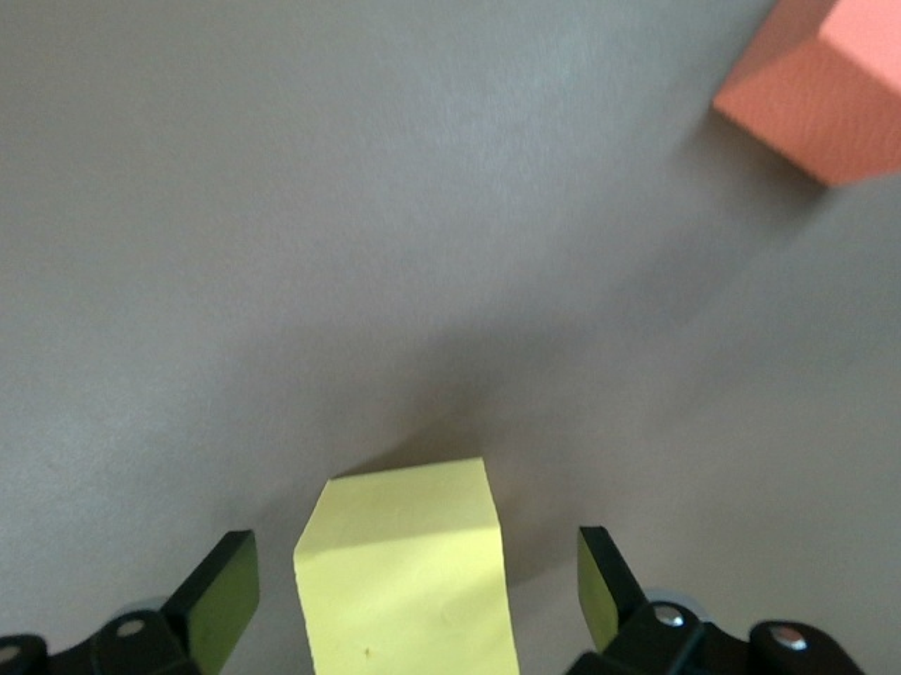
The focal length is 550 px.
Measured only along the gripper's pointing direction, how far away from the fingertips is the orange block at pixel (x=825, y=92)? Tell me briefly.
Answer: 2.0 cm in the pointing direction.
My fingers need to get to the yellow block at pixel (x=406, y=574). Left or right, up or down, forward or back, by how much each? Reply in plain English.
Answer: 0.4 cm to the left, 1.3 cm down and 0.2 cm forward in the gripper frame.
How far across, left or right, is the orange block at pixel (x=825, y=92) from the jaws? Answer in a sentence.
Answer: I'd say 12.7 cm to the right.
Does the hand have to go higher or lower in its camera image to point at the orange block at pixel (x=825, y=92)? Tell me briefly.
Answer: Up, toward the orange block at pixel (x=825, y=92).
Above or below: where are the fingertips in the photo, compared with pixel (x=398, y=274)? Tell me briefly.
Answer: In the photo, the fingertips are below pixel (x=398, y=274).
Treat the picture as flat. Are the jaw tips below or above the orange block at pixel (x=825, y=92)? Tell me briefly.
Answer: In the picture, the jaw tips are below the orange block at pixel (x=825, y=92).
